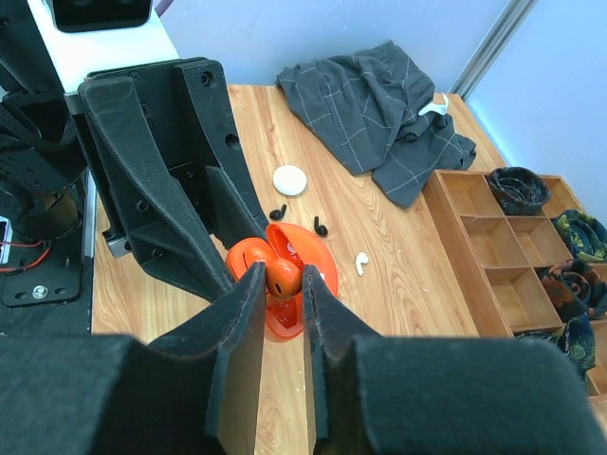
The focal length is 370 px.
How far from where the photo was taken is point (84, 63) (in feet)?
0.553

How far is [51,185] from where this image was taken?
0.923 feet

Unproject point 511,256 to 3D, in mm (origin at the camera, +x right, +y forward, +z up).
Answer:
(311, 539, -46)

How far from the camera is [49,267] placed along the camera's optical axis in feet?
1.294

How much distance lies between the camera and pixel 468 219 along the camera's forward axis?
0.540 metres

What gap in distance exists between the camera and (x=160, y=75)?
0.583 ft

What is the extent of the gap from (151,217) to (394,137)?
1.564 ft

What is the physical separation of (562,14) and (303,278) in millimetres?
761

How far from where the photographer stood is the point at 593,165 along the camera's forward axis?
59.7 centimetres

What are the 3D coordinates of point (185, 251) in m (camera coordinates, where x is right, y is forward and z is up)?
(-0.055, 0.176, -0.013)

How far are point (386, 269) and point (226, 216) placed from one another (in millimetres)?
355

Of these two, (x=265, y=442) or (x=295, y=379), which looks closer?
(x=265, y=442)

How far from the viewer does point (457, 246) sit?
0.526m

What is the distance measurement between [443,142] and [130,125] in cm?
55.6

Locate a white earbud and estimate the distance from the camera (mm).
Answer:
(361, 263), 502 mm

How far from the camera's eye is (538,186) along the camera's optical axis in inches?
23.01

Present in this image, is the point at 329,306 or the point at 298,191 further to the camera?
the point at 298,191

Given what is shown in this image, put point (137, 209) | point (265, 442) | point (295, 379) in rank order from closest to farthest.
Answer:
point (137, 209) → point (265, 442) → point (295, 379)

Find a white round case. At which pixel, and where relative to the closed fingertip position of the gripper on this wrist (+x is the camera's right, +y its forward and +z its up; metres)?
(289, 180), offset (-0.009, 0.386, 0.084)
